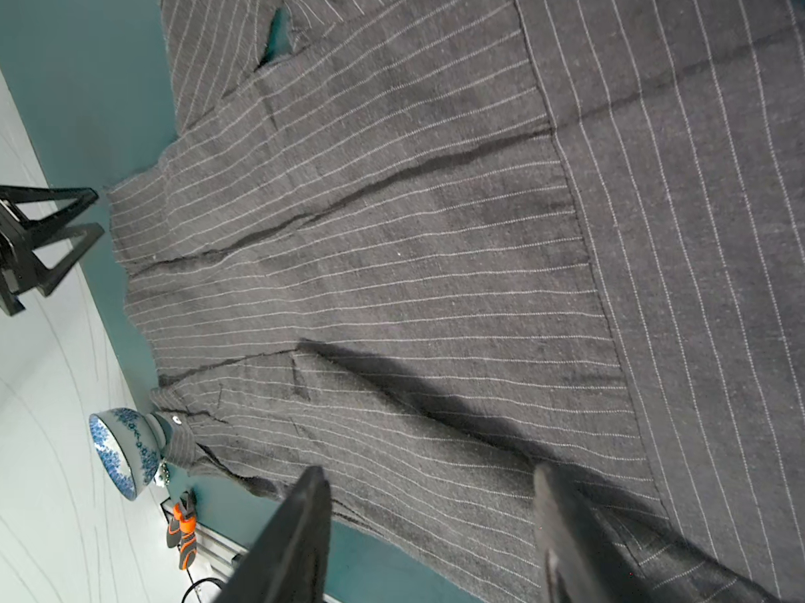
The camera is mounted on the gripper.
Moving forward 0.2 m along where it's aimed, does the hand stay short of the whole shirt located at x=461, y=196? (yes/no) No
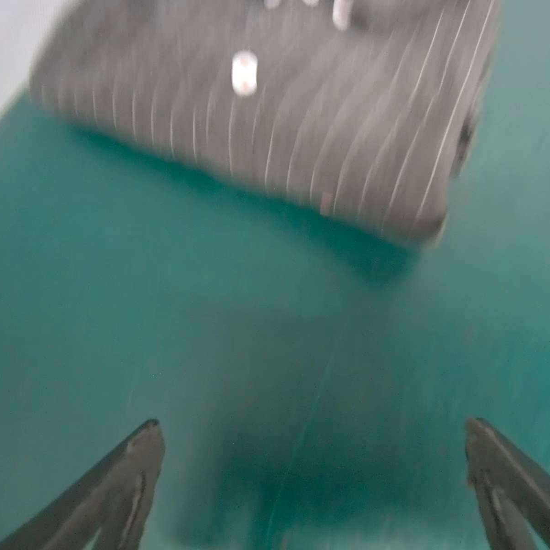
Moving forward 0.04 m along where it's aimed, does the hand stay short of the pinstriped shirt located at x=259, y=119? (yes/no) Yes
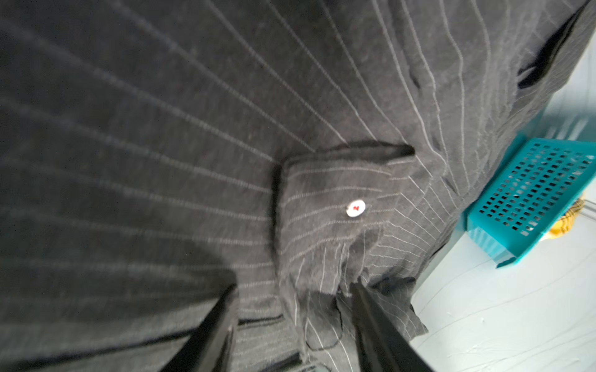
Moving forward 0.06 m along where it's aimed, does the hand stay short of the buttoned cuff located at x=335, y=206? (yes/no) No
